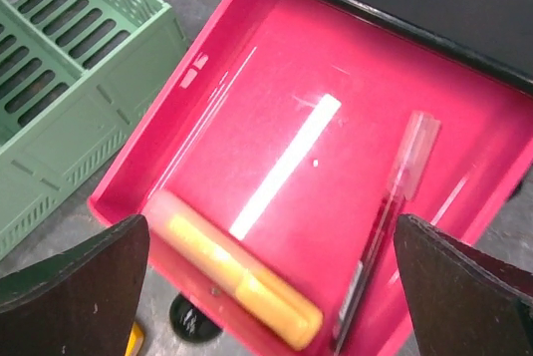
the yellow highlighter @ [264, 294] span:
4.6 inches
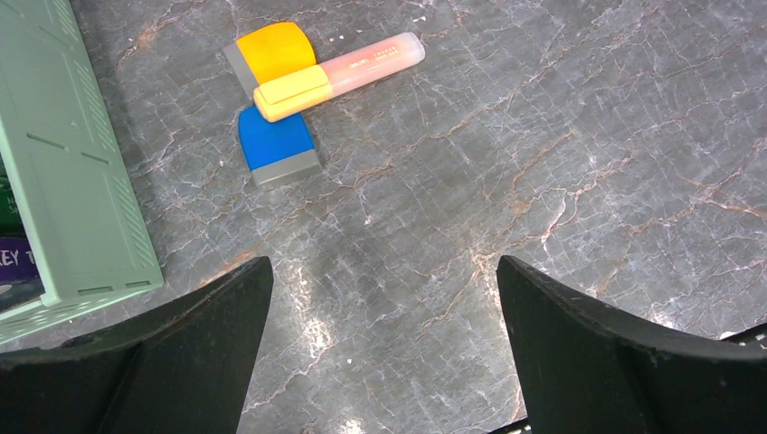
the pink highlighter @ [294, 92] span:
4.6 inches
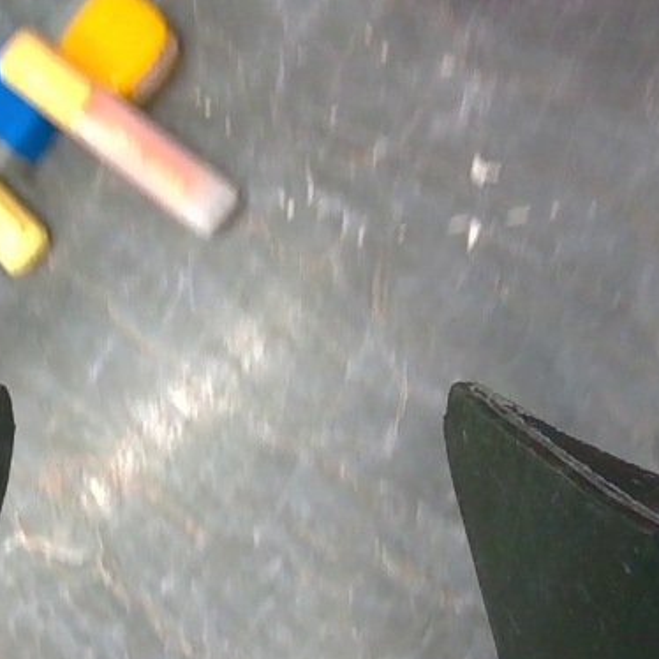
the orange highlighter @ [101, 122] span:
4.7 inches
